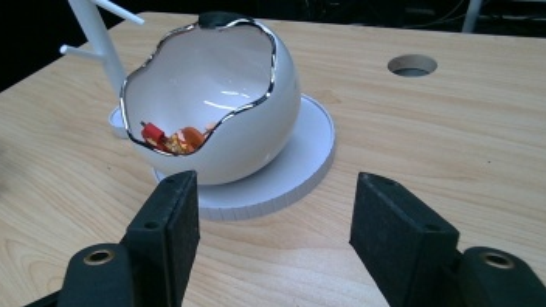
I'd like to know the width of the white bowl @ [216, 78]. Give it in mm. 122
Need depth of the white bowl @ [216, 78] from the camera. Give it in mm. 295
